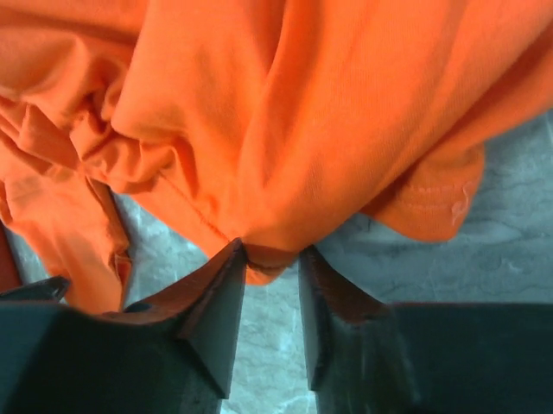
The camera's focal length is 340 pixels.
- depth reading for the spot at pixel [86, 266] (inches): 12
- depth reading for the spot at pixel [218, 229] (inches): 7
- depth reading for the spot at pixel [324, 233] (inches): 5
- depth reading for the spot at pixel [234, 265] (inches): 5
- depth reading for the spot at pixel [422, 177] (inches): 4
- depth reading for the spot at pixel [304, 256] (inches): 5
